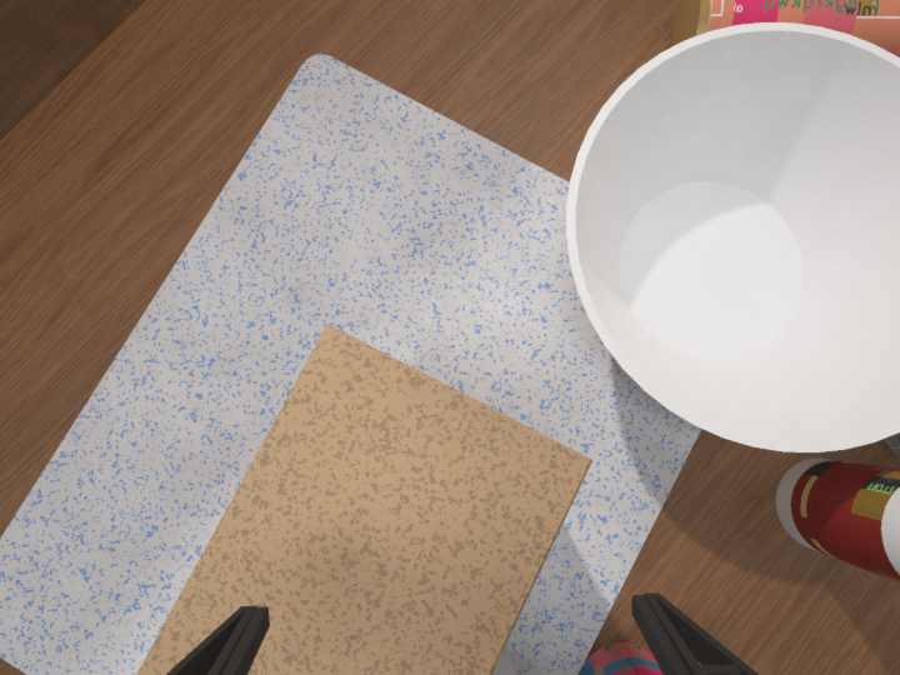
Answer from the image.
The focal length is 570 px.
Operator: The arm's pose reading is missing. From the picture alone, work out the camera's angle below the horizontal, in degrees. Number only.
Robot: 83
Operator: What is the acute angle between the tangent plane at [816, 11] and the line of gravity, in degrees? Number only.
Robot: 70
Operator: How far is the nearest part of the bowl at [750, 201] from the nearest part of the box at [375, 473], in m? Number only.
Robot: 0.051
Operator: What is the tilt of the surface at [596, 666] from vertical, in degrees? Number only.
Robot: 0
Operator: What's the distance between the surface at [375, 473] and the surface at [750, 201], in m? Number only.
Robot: 0.311
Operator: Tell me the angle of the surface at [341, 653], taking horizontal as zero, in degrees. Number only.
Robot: 0
